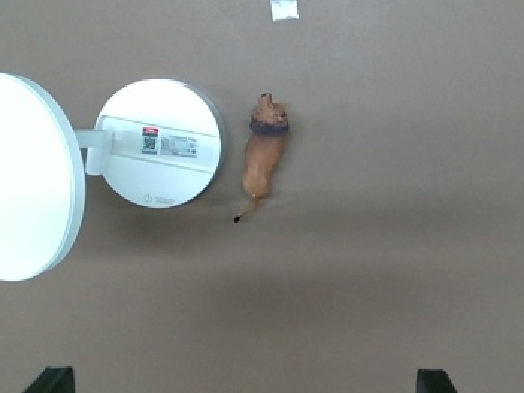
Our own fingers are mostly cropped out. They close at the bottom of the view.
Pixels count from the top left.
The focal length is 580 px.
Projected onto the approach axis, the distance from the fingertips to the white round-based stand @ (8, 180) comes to 161 millimeters.
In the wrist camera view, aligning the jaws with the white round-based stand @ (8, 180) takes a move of 144 millimeters left and 39 millimeters up.
